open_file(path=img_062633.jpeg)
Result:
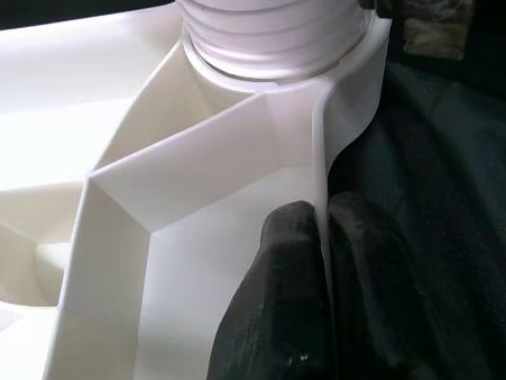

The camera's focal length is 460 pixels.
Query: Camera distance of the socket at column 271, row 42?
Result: 11.2 cm
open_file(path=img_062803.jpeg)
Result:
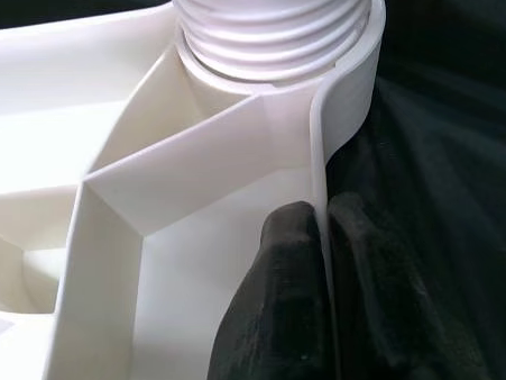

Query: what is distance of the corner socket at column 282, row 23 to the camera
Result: 9.9 cm
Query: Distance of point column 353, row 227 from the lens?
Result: 7.5 cm
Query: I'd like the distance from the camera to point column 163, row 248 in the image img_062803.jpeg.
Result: 14.2 cm
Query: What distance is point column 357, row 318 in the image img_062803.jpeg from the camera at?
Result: 6.2 cm
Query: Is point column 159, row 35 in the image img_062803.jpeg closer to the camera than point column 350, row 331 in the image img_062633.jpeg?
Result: nope
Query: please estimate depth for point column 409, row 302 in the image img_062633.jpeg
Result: 5.9 cm
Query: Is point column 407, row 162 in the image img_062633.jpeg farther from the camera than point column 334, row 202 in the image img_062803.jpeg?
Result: yep
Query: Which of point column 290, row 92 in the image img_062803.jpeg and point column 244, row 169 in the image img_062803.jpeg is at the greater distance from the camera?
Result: point column 244, row 169 in the image img_062803.jpeg
